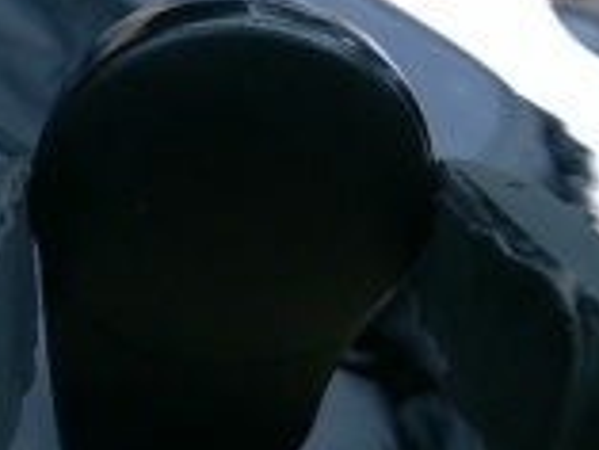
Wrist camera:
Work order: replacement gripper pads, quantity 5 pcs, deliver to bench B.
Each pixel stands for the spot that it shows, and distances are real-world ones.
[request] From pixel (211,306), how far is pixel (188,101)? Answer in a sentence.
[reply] Pixel (188,101) lies at a distance from pixel (211,306) of about 2.6 cm.
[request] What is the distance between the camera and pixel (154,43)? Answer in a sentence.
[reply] The camera is separated from pixel (154,43) by 8.6 cm.
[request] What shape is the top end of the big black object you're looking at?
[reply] Its top end is rounded.
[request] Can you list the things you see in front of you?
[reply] I see a large dark object, dark gripper-like parts on either side of it, bluish-grey material behind, and a bright area at the upper right.
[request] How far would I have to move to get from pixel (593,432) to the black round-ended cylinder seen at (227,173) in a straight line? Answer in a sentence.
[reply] Between pixel (593,432) and the black round-ended cylinder seen at (227,173), the distance is 4.4 cm.
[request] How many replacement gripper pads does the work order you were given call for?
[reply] 5 pcs
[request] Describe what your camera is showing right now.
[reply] It is a dim, blurry close-up of something very dark filling much of the view, with bluish-grey surfaces around it and bright light coming from one corner.
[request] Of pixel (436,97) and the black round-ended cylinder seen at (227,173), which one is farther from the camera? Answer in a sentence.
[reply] Of the black round-ended cylinder seen at (227,173) and pixel (436,97), the one with the larger depth is pixel (436,97).
